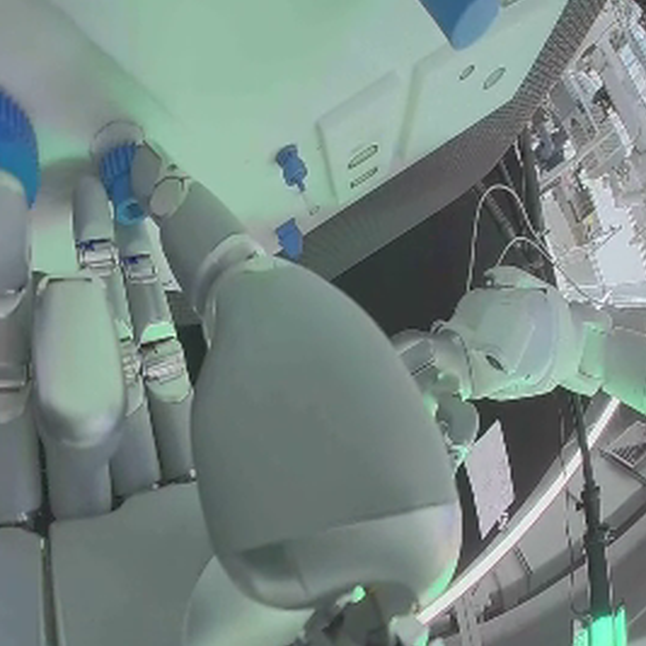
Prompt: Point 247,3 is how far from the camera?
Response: Maybe 7.6 cm.

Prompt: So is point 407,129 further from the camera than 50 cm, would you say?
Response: no

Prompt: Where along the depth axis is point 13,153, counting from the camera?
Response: Close to 5.0 cm.

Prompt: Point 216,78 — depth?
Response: That's 9.6 cm.

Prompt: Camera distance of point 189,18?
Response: Point 189,18 sits about 6.8 cm away.

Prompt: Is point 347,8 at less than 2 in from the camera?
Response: no

